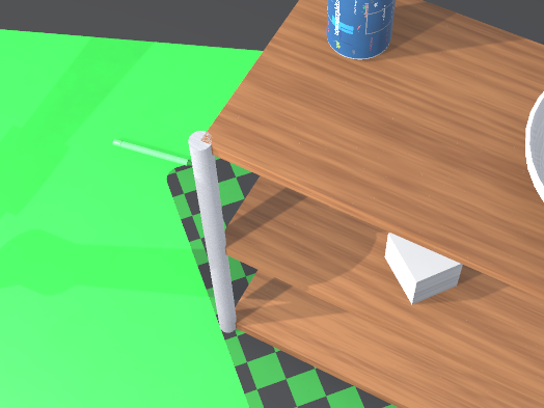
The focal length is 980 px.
Q: Which is closer to the camera if you compare the pen at (152,152) and the surface at (403,12)?
A: the surface at (403,12)
Q: Which is closer to the camera if you compare the surface at (228,362) and the block at (420,269)?
A: the block at (420,269)
Q: Which is closer to the camera if you compare the surface at (449,384) and the surface at (212,159)?
A: the surface at (212,159)
